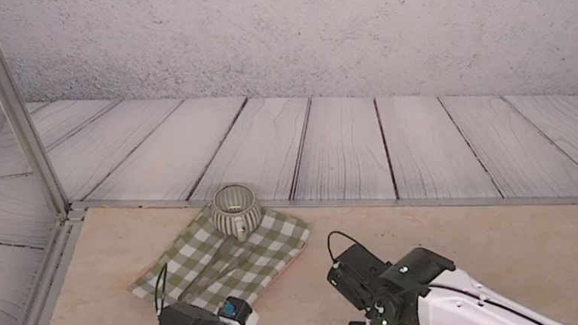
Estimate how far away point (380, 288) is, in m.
0.626
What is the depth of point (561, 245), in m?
1.171
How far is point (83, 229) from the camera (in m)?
1.206
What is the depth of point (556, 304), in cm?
106.8
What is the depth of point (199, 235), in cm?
116.8
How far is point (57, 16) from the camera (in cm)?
95.4
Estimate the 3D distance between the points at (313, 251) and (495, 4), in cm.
54.6
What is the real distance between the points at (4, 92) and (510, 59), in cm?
91.4
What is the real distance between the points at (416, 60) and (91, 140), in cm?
65.6
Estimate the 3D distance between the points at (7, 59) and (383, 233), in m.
0.776
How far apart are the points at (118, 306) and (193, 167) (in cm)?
33.2
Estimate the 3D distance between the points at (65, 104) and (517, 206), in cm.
95.2
